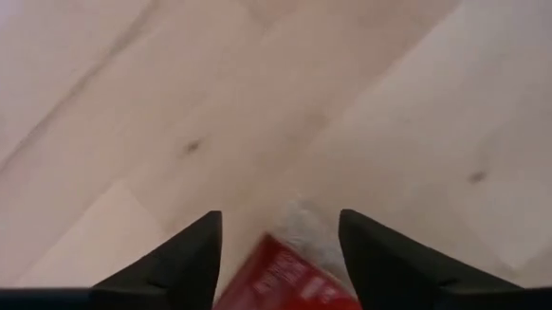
Find the depth of the popcorn bag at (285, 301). Answer in a sentence.
=> I'd estimate 121mm.
What move in the plane perpendicular to the gripper's axis makes the tool tip face the popcorn bag head-on? Tell me briefly.
=> Approximately 3mm to the right and 33mm down.
